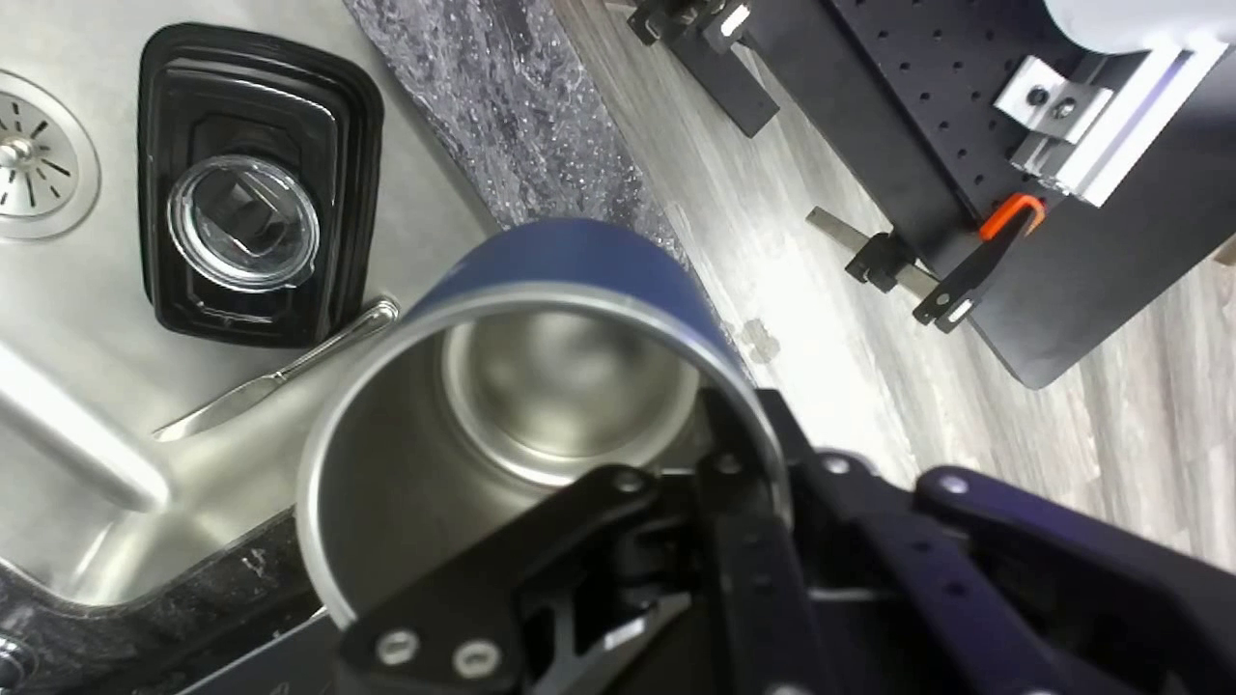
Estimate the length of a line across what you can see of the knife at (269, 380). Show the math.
Real size ≈ 22.4 cm
Edges: (164, 442), (397, 306)
Size in pixels = sqrt((397 - 164)^2 + (442 - 306)^2) = 270 px
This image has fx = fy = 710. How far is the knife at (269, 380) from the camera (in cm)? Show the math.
Depth = focal length * real size / size in pixels = 710 * 22.4 / 270 = 58.9 cm
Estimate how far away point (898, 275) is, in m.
0.567
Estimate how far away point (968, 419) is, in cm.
181.2
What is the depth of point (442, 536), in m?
0.184
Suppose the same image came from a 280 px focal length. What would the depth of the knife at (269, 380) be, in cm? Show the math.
Depth = focal length * real size / size in pixels = 280 * 22.4 / 270 = 23.2 cm
